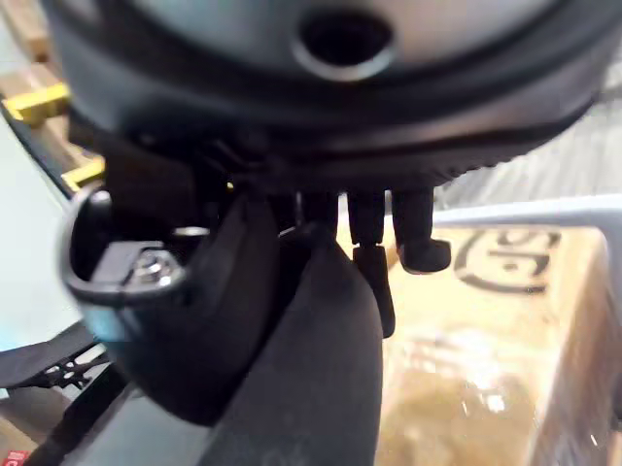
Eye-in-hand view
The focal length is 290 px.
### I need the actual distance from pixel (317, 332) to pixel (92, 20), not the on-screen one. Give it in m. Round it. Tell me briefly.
The segment joining pixel (317, 332) and pixel (92, 20) has a length of 0.07m.

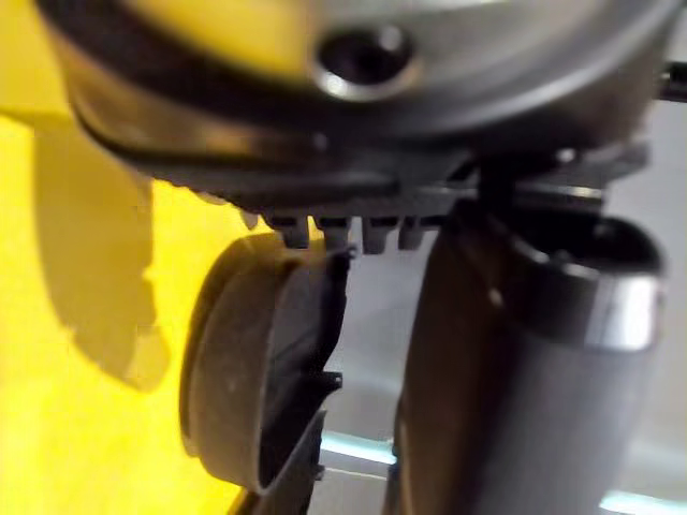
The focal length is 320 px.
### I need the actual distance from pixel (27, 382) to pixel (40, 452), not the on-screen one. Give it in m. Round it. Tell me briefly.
The segment joining pixel (27, 382) and pixel (40, 452) has a length of 0.02m.

